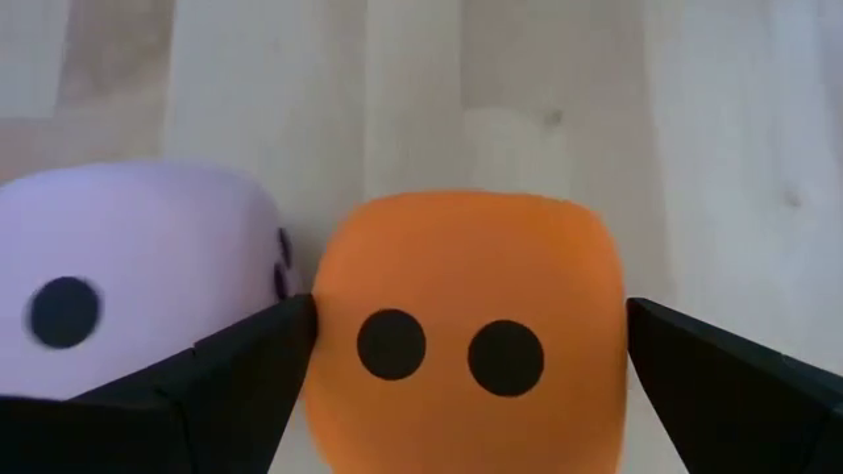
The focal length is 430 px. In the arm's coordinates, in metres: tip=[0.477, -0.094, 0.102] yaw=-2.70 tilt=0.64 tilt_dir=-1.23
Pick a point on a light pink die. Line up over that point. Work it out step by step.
Light pink die: pixel (133, 283)
Spot straight below the gripper: (463, 317)
Offset right in the image ≈ -0.079 m
Offset up in the image ≈ 0.006 m
Image right, in the arm's axes = (cos(yaw), sin(yaw)) = (cos(-2.70), sin(-2.70)) = (-0.904, -0.427)
Image up, in the arm's axes = (-sin(yaw), cos(yaw)) = (0.427, -0.904)
Move = offset right × image right + offset up × image up = -0.079 × (-0.904, -0.427) + 0.006 × (0.427, -0.904) = (0.074, 0.028) m
New position = tip + move = (0.477, -0.094) + (0.074, 0.028) = (0.551, -0.066) m
Distance to move = √(0.074² + 0.028²) = 0.079 m
Lined up already (within 0.02 m)? 0.079 ≥ 0.02, so no
